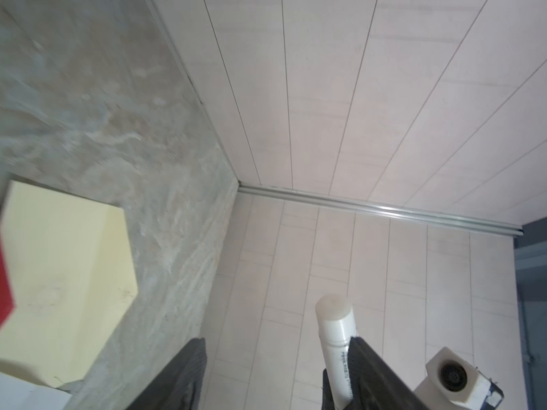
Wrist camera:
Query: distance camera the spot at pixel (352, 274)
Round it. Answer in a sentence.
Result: From where the picture was taken, the spot at pixel (352, 274) is about 75cm away.
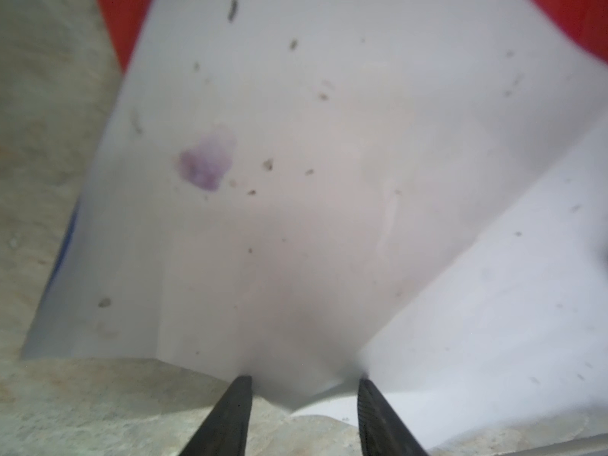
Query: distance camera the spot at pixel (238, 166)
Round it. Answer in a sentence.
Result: From where the picture was taken, the spot at pixel (238, 166) is about 6cm away.
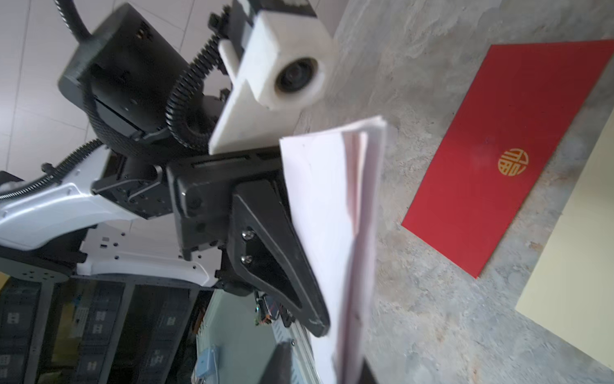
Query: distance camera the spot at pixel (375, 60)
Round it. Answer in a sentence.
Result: From where the picture was taken, the spot at pixel (375, 60) is about 50cm away.
